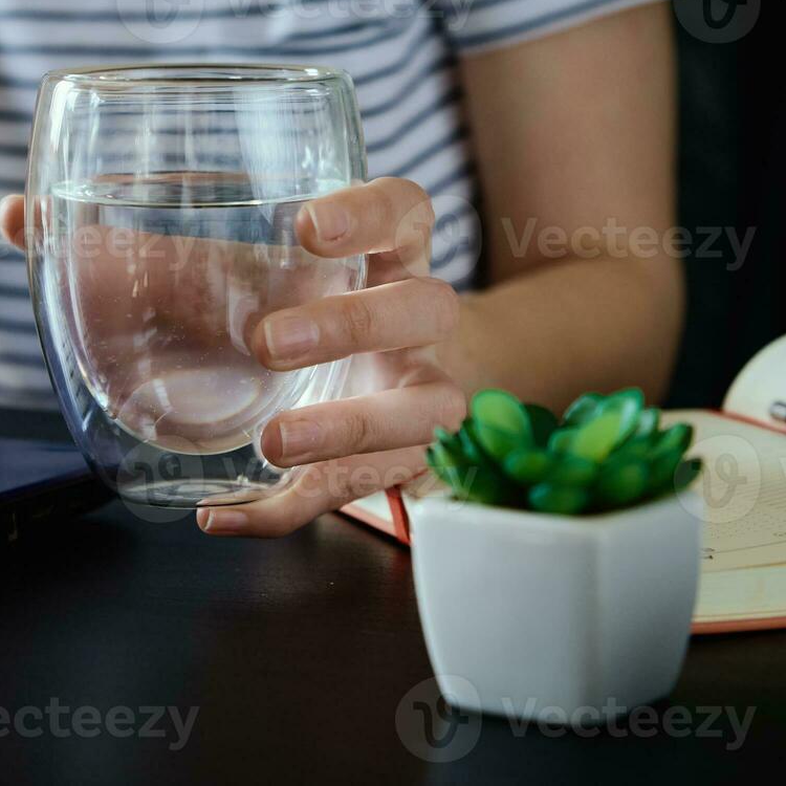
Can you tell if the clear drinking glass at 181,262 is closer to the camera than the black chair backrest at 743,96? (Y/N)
Y
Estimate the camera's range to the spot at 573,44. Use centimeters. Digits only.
90.8
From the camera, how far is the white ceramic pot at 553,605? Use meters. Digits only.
0.457
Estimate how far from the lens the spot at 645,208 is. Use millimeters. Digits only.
894
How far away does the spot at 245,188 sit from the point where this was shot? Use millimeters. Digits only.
521
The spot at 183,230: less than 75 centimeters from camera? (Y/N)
Y
